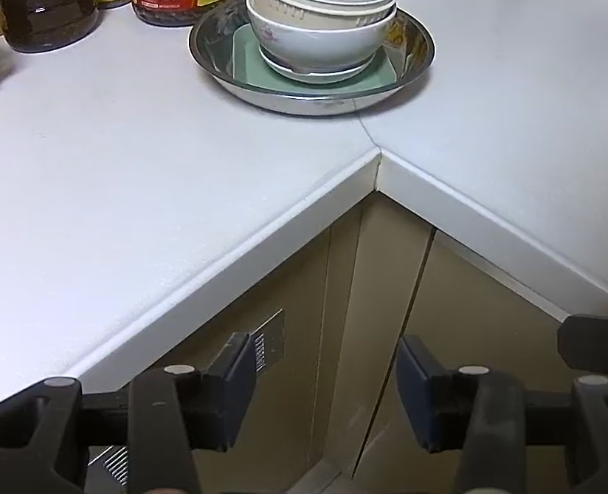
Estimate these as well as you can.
Is the spot at pixel (x=463, y=87) more distant from the camera than 90 cm? nope
Which sits further from the lens, the spot at pixel (x=371, y=106) or the spot at pixel (x=123, y=225)? the spot at pixel (x=371, y=106)
Work out which of the spot at pixel (x=12, y=322) and the spot at pixel (x=547, y=327) is closer to the camera. the spot at pixel (x=12, y=322)
What is the distance between the camera and the spot at pixel (x=4, y=74)? about 47.9 cm
what is distance of the spot at pixel (x=418, y=57) to the camera about 45.0 cm
Could you tell me how far apart the spot at pixel (x=418, y=57) and the spot at pixel (x=547, y=327) really are? about 25.1 cm
